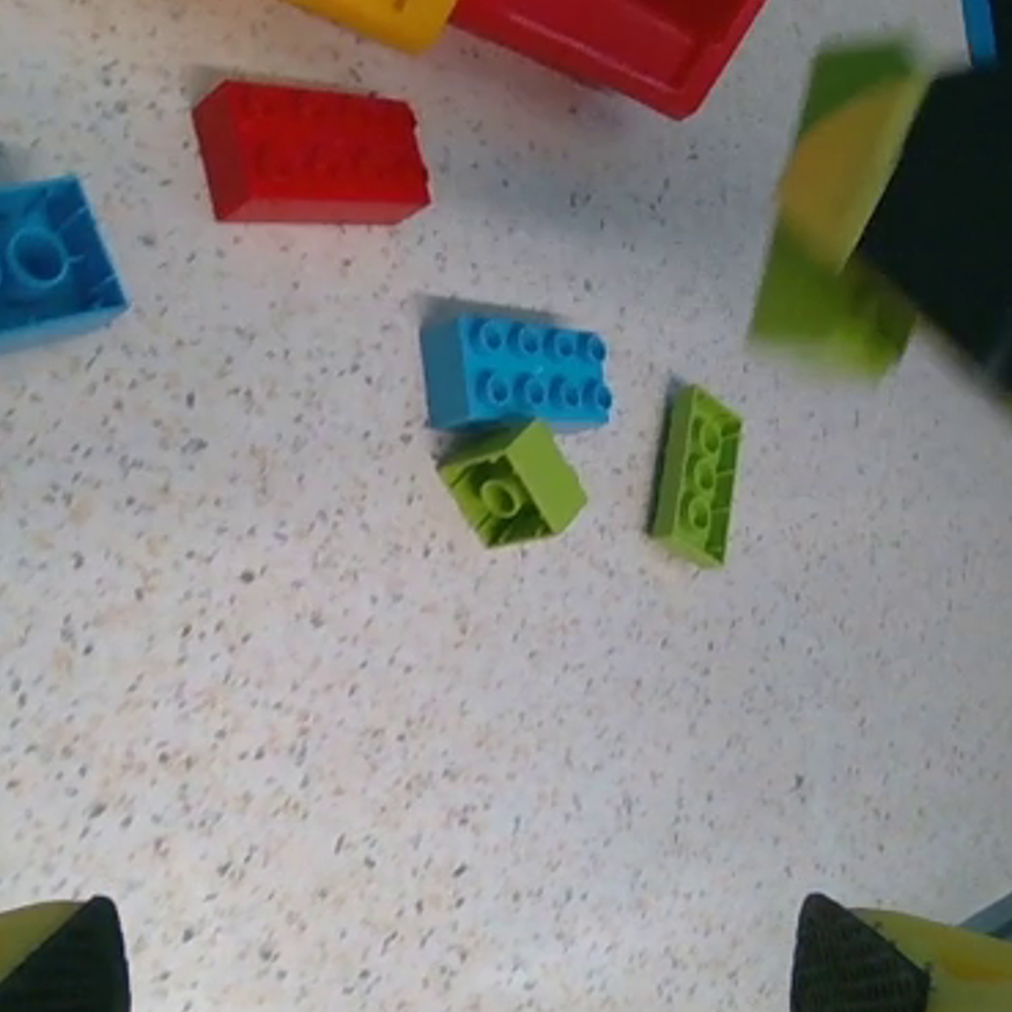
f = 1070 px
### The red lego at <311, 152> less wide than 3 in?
Yes.

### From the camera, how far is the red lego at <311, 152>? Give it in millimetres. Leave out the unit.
289

